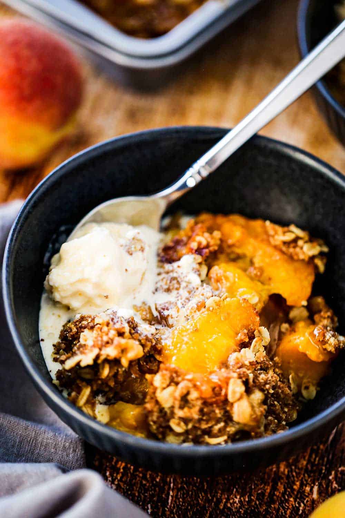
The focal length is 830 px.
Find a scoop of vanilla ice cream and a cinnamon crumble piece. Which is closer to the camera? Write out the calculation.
Scoop of vanilla ice cream: at (105, 267), depth: about 32.7 cm
Cinnamon crumble piece: at (220, 401), depth: about 29.5 cm
Compare the depths: 29.5 < 32.7
Closer: cinnamon crumble piece
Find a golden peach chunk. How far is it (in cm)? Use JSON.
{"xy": [269, 259], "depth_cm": 34.9}
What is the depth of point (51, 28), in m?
0.438
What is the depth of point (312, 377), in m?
0.332
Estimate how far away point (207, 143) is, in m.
0.360
